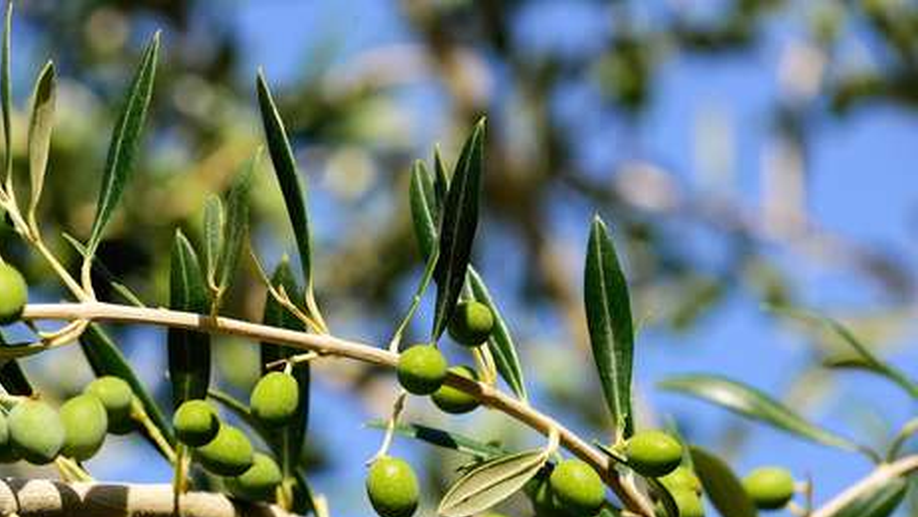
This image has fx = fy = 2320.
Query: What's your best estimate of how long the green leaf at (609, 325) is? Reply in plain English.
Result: Physically, the green leaf at (609, 325) is about 60 mm in length.
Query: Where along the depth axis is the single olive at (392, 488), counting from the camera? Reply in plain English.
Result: From the lens, the single olive at (392, 488) is about 589 mm away.
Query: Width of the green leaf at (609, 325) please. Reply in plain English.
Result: A gripper closing on the green leaf at (609, 325) needs an opening of about 11 mm.
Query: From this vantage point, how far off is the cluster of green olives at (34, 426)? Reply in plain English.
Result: The camera sees the cluster of green olives at (34, 426) at a depth of 562 mm.
